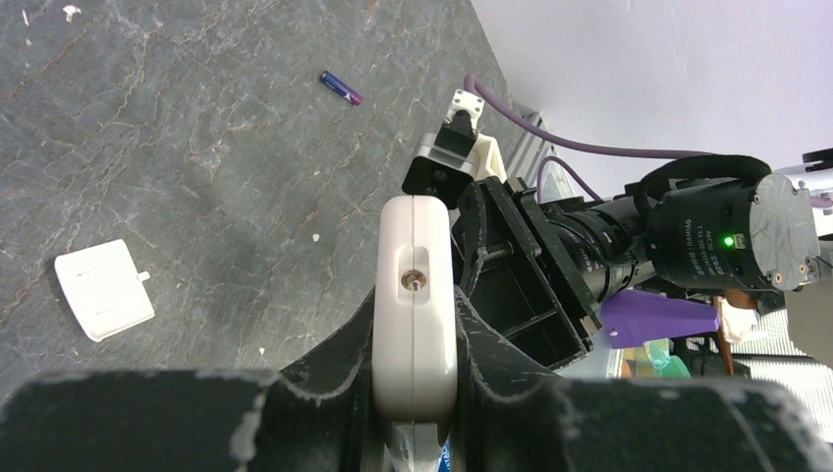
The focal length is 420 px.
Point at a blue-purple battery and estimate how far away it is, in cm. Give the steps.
Pixel: (340, 88)
Endpoints: (322, 74), (359, 103)
Span in the image = √((359 − 322)² + (103 − 74)²) = 47 px
True span ≈ 4.3 cm
Depth = focal length × true span / span in the image = 420 × 4.3 / 47 = 38.4 cm
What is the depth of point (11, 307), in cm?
20.3
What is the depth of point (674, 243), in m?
0.228
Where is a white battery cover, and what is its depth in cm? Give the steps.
Pixel: (102, 289)
Endpoints: (89, 247), (126, 328)
Span in the image = √((126 − 89)² + (328 − 247)²) = 89 px
True span ≈ 4.9 cm
Depth = focal length × true span / span in the image = 420 × 4.9 / 89 = 23.1 cm
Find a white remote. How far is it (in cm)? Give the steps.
Pixel: (415, 296)
Endpoints: (373, 333), (455, 333)
Span in the image = 455 − 373 = 82 px
True span ≈ 1.6 cm
Depth = focal length × true span / span in the image = 420 × 1.6 / 82 = 8.2 cm
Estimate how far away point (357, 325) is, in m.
0.103
